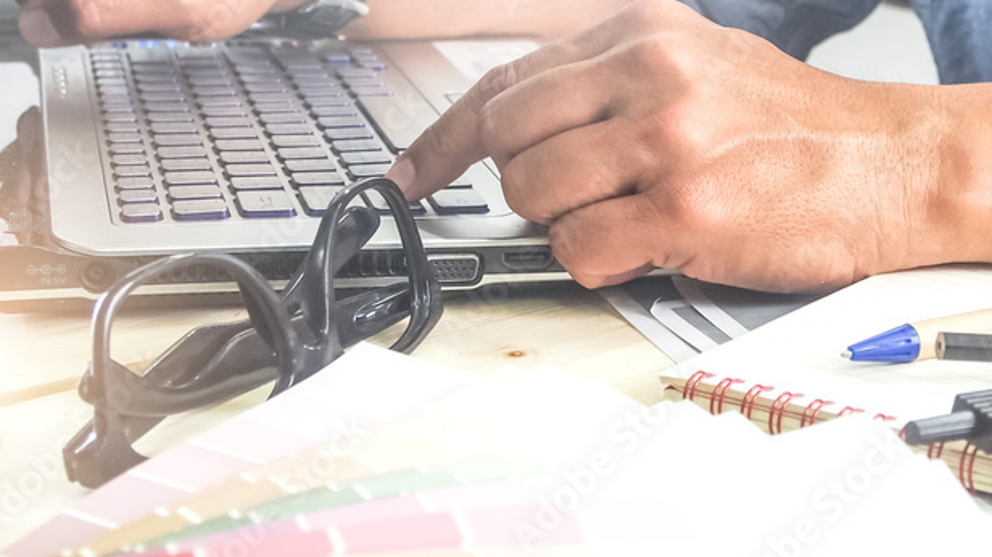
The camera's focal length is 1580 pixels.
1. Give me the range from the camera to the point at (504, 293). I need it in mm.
562 mm
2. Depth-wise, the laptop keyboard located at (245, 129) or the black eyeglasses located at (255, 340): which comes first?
the black eyeglasses
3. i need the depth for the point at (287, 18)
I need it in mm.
787 mm
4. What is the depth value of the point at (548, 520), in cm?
36.5 cm
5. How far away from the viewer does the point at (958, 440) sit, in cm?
43.6 cm
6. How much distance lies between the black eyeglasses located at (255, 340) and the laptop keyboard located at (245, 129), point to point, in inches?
6.7 in
